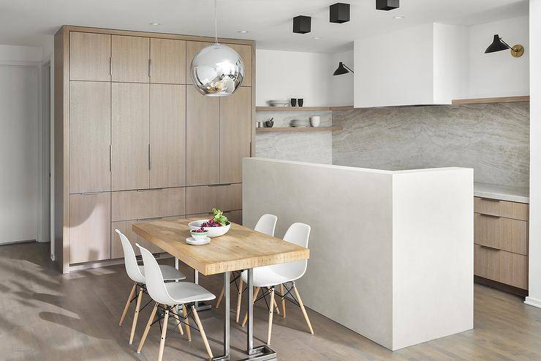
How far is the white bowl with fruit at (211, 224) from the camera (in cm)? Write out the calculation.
Endpoints: (190, 231), (223, 211)
True span ≈ 27.9 cm
Apparent span = √((223 - 190)² + (231 - 211)²) = 39 px
Focal length ≈ 530 px
Distance from the camera = focal length × true span / apparent span = 530 × 27.9 / 39 = 379.2 cm
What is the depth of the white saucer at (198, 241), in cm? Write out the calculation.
Endpoints: (185, 241), (210, 241)
True span ≈ 17.0 cm
Apparent span = 210 - 185 = 25 px
Distance from the camera = focal length × true span / apparent span = 530 × 17.0 / 25 = 360.4 cm
